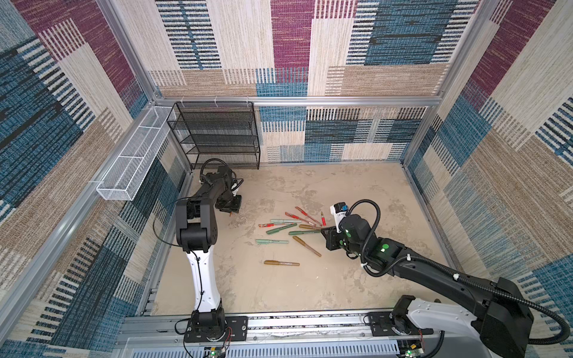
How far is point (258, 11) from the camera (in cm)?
72.0
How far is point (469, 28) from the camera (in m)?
0.776
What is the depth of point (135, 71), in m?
0.838
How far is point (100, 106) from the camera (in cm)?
68.9
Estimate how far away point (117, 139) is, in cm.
76.1
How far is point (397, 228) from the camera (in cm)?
97.5
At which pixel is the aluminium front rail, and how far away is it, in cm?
(135, 337), 73.9 cm
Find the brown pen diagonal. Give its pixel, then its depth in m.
(304, 244), 0.928 m
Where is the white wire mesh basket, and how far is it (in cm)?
(123, 178), 72.0 cm
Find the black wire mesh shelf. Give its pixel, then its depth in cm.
(212, 134), 111.1 cm
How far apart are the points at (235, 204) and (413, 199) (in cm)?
83.0
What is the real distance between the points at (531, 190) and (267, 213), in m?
0.873
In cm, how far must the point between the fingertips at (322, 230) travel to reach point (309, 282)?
21.0
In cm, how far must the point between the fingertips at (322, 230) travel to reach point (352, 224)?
22.1
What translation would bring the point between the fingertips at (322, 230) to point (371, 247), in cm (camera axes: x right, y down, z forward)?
10.2, 0.8, -20.0
